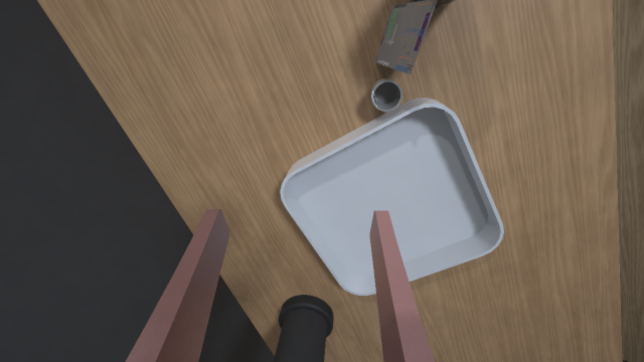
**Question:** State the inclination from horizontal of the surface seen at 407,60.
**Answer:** 74 degrees.

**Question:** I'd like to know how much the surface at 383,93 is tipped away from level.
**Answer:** 0 degrees.

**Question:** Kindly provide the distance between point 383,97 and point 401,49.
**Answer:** 69 millimeters.

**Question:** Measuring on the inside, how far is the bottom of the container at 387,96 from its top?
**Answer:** 29 millimeters.

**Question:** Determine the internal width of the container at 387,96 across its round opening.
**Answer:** 27 millimeters.

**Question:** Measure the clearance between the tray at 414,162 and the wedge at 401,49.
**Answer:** 38 millimeters.

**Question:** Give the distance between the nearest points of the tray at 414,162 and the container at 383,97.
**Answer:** 7 millimeters.

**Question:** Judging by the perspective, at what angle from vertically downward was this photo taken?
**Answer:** 25 degrees.

